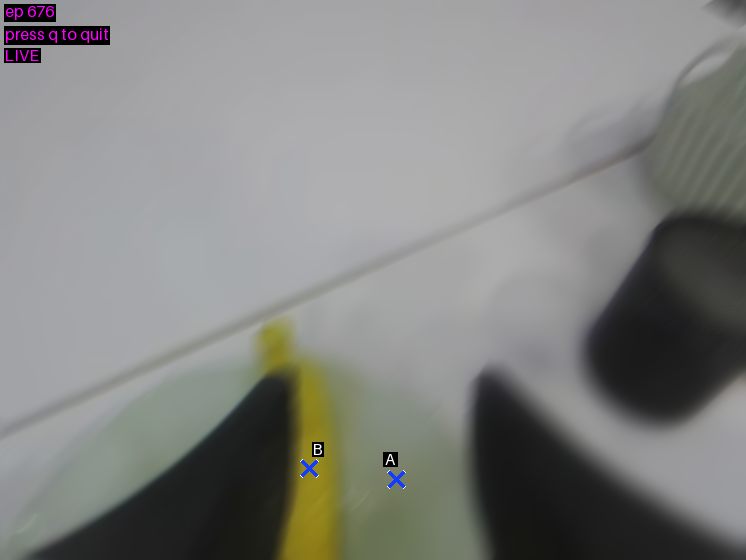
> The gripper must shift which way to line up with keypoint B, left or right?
left
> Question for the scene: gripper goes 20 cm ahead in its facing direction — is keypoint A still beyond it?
no
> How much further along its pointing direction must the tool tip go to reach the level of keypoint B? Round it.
12 cm
